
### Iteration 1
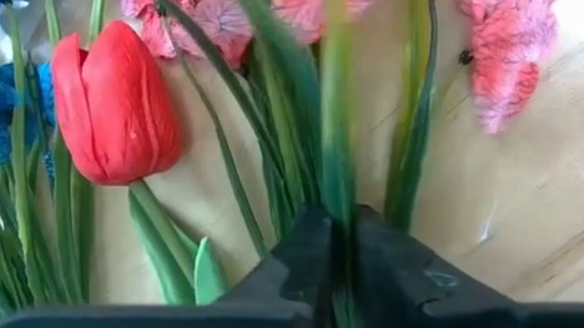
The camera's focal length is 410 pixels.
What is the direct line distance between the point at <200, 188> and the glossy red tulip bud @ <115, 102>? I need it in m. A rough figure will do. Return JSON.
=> {"value_m": 0.04}
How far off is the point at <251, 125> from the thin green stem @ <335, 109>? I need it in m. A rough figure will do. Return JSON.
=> {"value_m": 0.03}

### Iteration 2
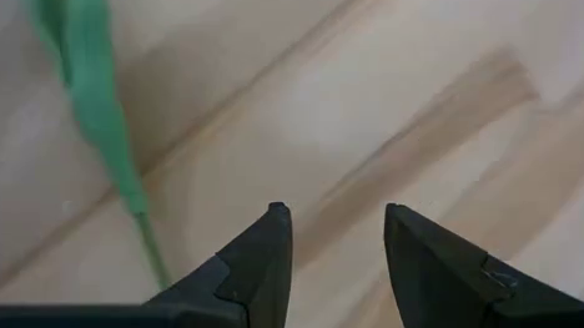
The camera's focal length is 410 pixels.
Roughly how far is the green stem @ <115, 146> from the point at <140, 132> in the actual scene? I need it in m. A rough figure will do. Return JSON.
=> {"value_m": 0.01}
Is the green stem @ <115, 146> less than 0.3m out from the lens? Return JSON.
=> {"value": true}
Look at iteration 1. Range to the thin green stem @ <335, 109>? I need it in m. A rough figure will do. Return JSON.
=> {"value_m": 0.10}
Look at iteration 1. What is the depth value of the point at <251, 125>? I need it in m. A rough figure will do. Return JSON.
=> {"value_m": 0.12}

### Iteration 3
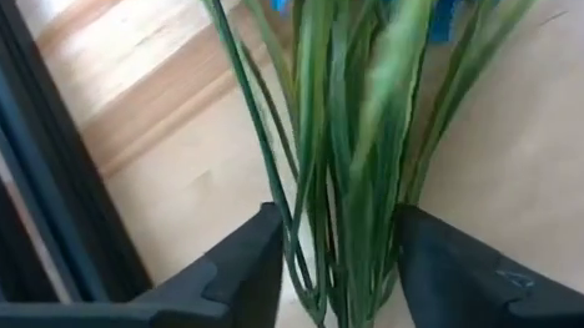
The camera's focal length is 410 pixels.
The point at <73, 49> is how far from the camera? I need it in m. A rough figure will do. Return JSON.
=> {"value_m": 0.16}

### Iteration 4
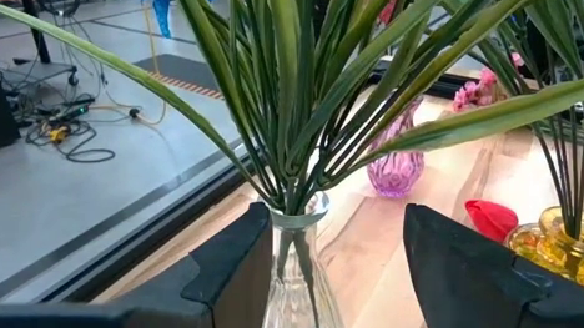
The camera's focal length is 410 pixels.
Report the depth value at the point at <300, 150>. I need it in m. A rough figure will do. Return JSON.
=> {"value_m": 0.13}
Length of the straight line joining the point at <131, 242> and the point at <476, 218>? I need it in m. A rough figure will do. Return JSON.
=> {"value_m": 0.31}

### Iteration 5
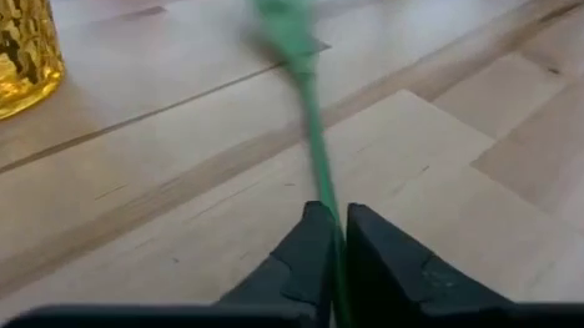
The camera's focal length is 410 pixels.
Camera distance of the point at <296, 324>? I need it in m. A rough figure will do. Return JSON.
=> {"value_m": 0.03}
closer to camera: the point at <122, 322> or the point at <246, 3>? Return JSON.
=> {"value": "point at <122, 322>"}
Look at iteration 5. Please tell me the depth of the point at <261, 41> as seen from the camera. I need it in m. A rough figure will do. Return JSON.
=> {"value_m": 0.19}
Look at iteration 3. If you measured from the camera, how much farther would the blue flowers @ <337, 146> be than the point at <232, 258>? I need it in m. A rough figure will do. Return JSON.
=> {"value_m": 0.03}
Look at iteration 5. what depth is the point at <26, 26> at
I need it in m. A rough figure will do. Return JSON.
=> {"value_m": 0.14}
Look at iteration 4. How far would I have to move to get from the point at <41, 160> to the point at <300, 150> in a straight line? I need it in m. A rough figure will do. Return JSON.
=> {"value_m": 2.38}
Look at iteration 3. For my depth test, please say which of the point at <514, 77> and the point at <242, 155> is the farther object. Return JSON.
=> {"value": "point at <242, 155>"}
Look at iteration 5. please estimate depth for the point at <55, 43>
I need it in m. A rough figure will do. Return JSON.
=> {"value_m": 0.15}
